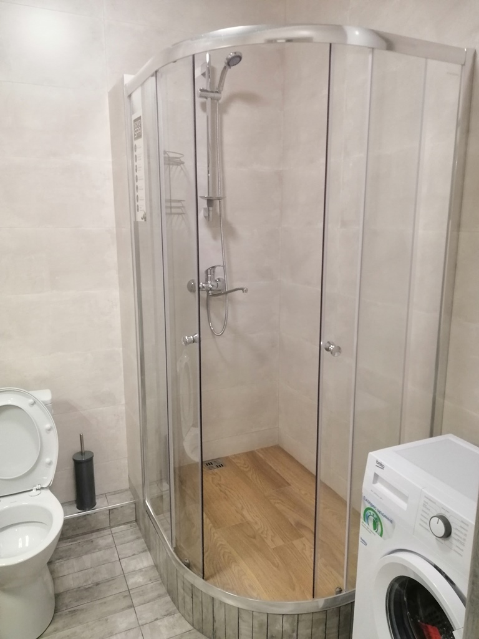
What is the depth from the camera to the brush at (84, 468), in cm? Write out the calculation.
Opposite edges: (81, 433), (86, 511)
Physical size parallel to the image plane ≈ 39.1 cm
Size in pixels = √((86 - 81)² + (511 - 433)²) = 78 px
Focal length ≈ 480 px
Depth = focal length × physical size / size in pixels = 480 × 39.1 / 78 = 240.6 cm
